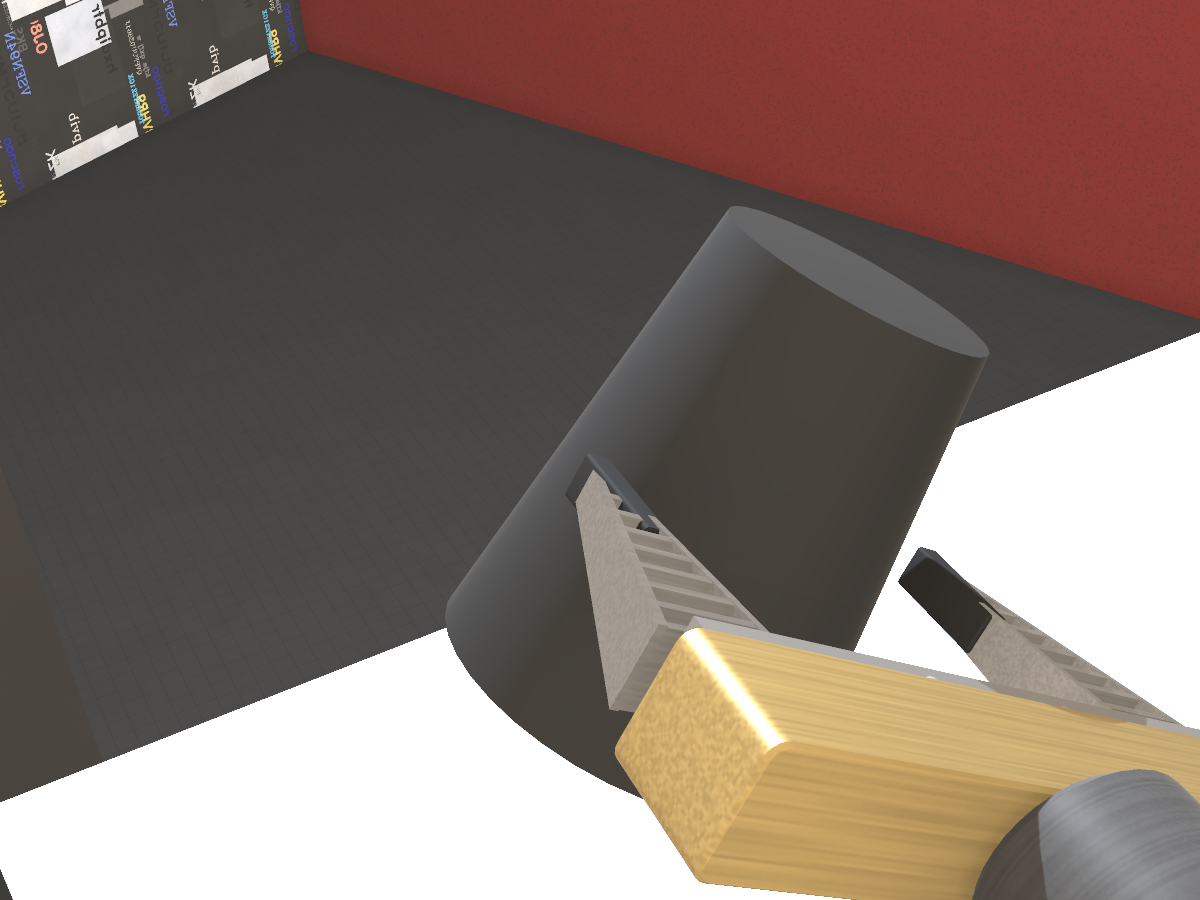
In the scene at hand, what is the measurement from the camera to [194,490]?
223.8cm

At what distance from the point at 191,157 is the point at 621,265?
85.6 cm

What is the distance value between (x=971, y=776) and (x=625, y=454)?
0.350ft

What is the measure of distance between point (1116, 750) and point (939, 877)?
0.050 m

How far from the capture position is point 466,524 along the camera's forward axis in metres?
2.144

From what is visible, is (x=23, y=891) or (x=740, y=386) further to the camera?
(x=23, y=891)

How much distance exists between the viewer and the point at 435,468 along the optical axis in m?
2.239

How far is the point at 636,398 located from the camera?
13.41 inches

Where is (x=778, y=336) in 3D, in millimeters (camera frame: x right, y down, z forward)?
(33, -21, 324)

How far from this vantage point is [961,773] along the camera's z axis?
255 millimetres

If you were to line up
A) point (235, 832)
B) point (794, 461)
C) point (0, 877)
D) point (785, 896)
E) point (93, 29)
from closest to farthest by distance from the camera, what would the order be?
1. point (794, 461)
2. point (0, 877)
3. point (785, 896)
4. point (235, 832)
5. point (93, 29)

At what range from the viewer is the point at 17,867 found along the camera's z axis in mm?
666

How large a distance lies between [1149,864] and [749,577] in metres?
0.102

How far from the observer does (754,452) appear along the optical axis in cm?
32.6

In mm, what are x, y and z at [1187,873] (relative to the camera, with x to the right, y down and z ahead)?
(83, 60, 248)

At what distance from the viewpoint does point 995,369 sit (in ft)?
7.641

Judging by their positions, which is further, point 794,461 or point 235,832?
point 235,832
